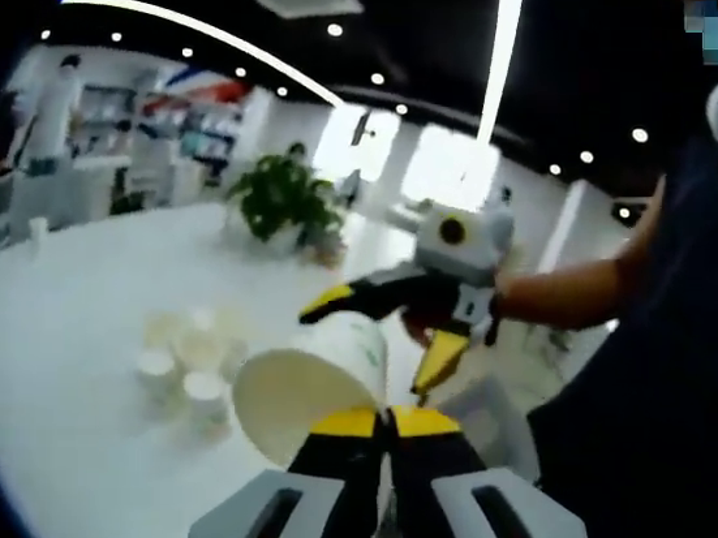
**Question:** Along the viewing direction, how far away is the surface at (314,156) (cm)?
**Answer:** 562 centimetres.

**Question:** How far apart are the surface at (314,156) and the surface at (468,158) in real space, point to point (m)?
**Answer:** 3.16 metres.

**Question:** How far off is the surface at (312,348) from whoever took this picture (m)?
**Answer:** 0.10 metres.

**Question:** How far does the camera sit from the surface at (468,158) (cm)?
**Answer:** 460 centimetres.

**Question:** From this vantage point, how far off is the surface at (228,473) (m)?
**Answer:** 0.24 metres.

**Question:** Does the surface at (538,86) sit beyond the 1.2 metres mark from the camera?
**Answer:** Yes.

